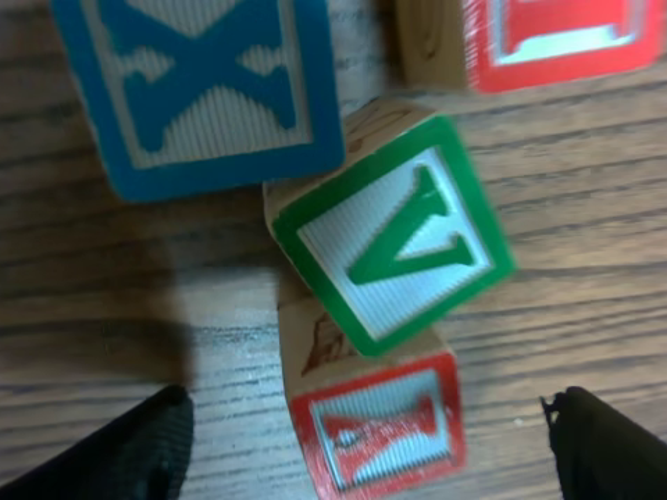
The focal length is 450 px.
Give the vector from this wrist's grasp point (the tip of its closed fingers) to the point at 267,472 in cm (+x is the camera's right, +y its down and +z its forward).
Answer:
(-2.4, 2.4, 2.4)

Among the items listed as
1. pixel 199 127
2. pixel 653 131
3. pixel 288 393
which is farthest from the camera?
pixel 653 131

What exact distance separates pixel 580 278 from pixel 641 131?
3.8 centimetres

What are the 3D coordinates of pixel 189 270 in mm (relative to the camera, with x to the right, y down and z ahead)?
(-29, 4, 95)

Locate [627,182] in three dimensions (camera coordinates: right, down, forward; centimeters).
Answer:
(7.1, -1.6, 10.3)

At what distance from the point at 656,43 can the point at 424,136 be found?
36 mm

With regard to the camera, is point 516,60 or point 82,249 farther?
point 82,249

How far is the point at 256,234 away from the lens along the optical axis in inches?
3.72

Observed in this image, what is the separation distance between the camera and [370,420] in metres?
0.078

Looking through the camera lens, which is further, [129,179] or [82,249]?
[82,249]

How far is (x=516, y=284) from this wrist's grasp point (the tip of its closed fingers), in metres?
0.049

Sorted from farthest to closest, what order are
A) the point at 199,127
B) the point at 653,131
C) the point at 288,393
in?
the point at 653,131, the point at 288,393, the point at 199,127

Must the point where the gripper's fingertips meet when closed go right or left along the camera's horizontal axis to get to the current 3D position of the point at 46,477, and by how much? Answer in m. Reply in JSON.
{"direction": "left", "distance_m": 0.045}

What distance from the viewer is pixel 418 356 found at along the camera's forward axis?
0.075 m

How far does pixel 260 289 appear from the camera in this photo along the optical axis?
99 millimetres

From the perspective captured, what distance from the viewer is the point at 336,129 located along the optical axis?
5.9cm

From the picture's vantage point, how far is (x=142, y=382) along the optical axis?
104 millimetres

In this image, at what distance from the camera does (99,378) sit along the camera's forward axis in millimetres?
102

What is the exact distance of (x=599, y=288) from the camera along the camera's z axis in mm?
114

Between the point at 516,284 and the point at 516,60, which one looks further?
the point at 516,284

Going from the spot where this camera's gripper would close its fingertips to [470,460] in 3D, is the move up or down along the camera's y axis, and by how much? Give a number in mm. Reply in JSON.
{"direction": "down", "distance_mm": 28}

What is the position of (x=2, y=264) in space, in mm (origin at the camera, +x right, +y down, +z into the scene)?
(-62, 3, 90)

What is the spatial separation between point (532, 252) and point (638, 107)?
0.040 meters

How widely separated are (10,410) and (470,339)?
105 mm

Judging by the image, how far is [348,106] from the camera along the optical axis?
8.6 centimetres

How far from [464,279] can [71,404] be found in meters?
0.090

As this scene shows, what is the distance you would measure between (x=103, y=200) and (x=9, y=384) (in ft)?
0.151
